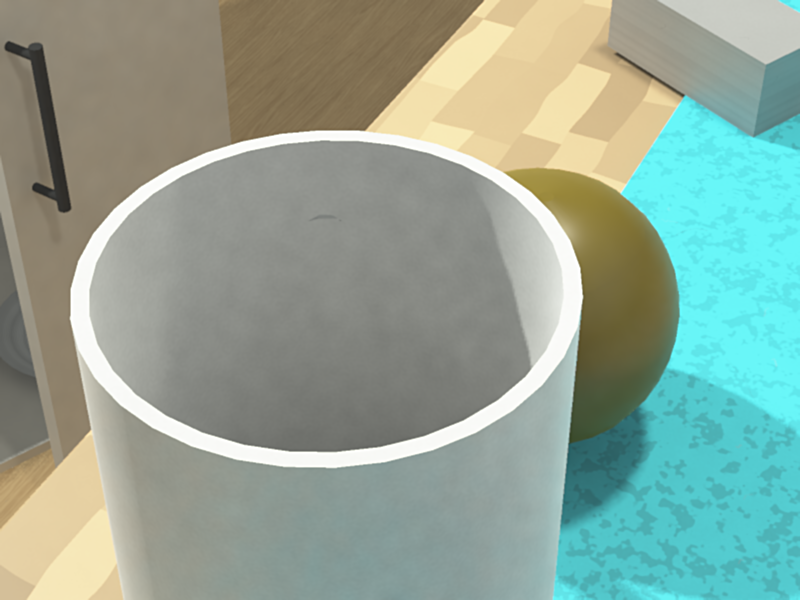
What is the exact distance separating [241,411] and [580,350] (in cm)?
7.5

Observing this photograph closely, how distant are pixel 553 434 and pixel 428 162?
61 millimetres

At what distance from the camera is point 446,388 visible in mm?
332

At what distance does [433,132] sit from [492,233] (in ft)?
0.67

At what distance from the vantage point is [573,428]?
1.192 ft

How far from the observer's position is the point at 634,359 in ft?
1.17

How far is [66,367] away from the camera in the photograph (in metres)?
1.43

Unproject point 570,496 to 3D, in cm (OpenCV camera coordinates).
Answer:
(4.1, 4.7, 38.0)

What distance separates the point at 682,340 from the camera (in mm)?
421

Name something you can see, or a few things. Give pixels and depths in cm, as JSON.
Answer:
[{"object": "mug", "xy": [330, 354], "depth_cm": 33.4}]

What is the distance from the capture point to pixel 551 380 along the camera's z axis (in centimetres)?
25.2

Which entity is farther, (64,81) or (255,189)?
(64,81)

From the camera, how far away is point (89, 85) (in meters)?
1.31

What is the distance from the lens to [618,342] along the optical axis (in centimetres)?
35.2

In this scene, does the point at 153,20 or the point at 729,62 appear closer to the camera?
the point at 729,62

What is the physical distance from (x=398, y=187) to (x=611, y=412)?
0.09m

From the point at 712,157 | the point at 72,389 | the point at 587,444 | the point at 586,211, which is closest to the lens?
the point at 586,211

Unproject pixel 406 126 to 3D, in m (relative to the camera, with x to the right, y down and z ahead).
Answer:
(0.002, -0.054, 0.498)
